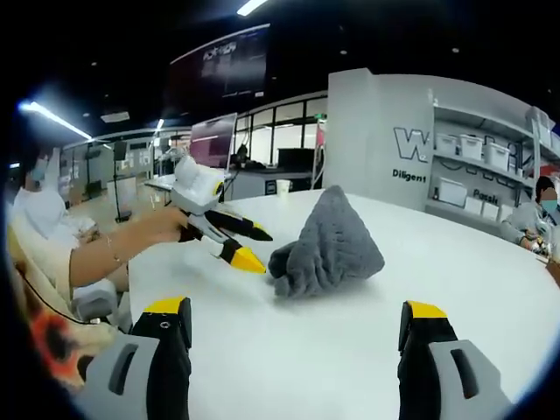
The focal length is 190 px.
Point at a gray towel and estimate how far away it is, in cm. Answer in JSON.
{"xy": [335, 253], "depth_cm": 25.6}
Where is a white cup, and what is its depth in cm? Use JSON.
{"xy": [283, 184], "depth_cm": 91.9}
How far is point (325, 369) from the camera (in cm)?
14.6
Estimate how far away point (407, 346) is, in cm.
6.0
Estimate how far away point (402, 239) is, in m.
0.495
